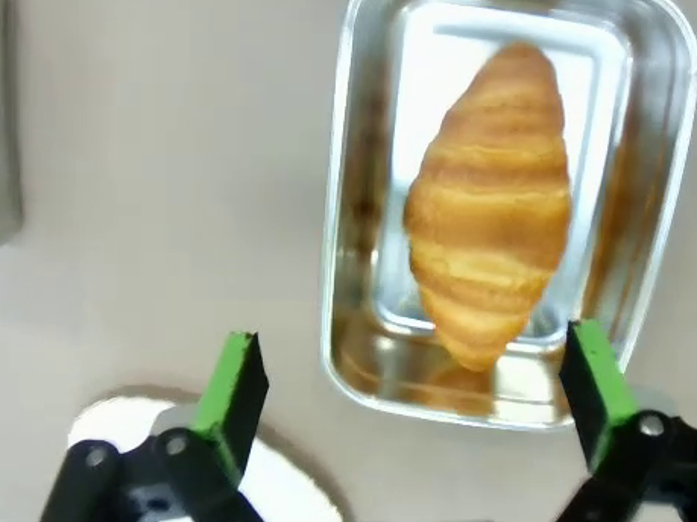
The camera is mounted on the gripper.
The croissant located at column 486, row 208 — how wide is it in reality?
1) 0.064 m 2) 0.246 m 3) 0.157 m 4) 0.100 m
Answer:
1)
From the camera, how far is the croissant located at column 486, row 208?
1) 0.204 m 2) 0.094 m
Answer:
1)
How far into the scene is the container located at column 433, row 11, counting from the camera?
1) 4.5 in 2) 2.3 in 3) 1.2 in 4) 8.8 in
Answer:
4)
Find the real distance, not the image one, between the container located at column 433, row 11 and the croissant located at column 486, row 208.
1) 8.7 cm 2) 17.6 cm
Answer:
1)
